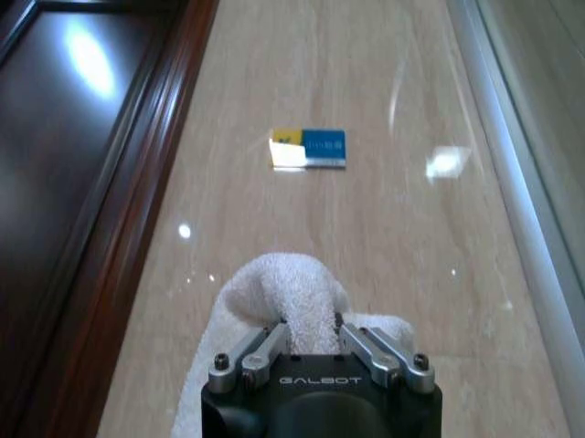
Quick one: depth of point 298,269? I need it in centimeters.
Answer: 21.6 cm
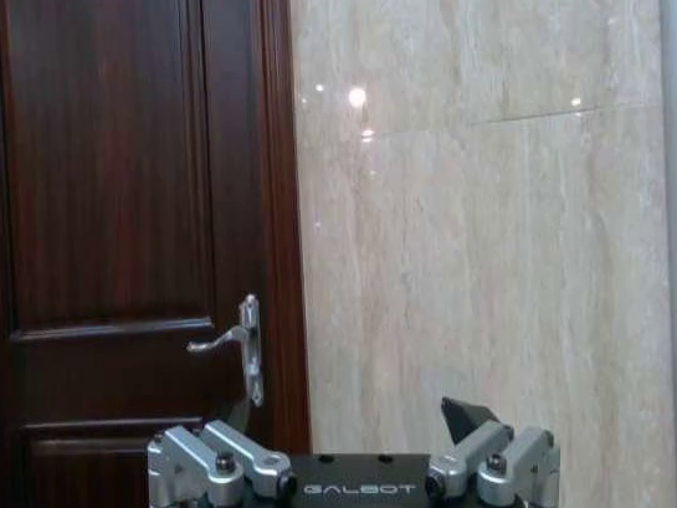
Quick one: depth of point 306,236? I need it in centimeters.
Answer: 63.8 cm
